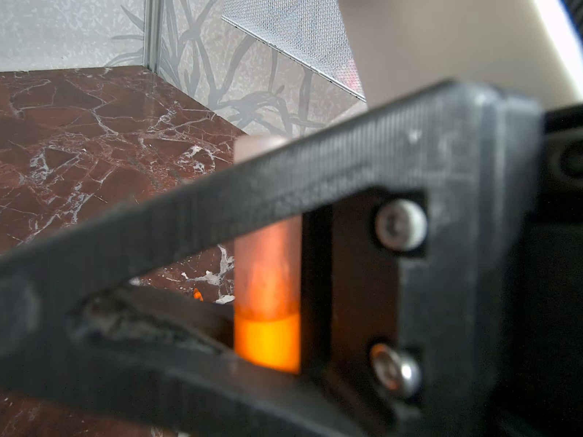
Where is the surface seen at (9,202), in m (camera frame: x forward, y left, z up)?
(0.256, 0.333, 0.018)

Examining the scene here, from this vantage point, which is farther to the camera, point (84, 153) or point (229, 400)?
point (84, 153)

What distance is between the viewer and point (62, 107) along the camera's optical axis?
397mm

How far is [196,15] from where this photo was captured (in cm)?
61.0

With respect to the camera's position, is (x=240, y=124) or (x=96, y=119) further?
(x=240, y=124)

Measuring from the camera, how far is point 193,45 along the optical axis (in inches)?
25.47

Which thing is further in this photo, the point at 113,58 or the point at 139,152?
the point at 113,58

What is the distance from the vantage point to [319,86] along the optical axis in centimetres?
60.2

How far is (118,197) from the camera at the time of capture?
0.327 m

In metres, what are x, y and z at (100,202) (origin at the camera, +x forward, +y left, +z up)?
(0.310, 0.262, 0.021)

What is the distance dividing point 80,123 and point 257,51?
0.426m

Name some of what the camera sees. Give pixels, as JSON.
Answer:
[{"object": "peach cap", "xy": [267, 260]}]

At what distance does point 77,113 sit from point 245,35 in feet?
1.360

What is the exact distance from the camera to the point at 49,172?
305 millimetres

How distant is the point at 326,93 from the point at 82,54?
585mm

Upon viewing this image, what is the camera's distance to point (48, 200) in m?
0.279

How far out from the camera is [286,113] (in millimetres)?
654

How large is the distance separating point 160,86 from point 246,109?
0.748 ft
